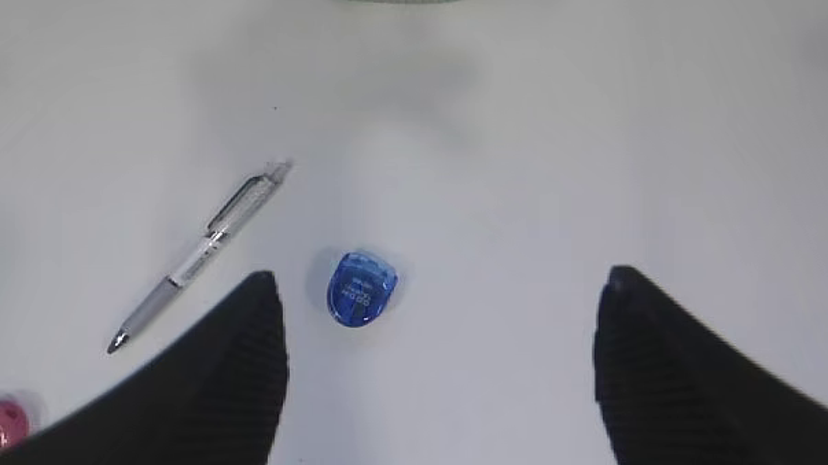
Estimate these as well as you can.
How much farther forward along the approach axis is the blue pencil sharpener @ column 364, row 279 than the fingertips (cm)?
roughly 23.4 centimetres
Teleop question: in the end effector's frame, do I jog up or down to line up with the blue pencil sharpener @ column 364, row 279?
down
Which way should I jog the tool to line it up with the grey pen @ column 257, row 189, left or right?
left
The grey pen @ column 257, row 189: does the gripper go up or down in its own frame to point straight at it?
down
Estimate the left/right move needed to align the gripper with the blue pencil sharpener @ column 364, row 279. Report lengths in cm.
left by 3.8 centimetres
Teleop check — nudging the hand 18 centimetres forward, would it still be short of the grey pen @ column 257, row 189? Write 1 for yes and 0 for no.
1
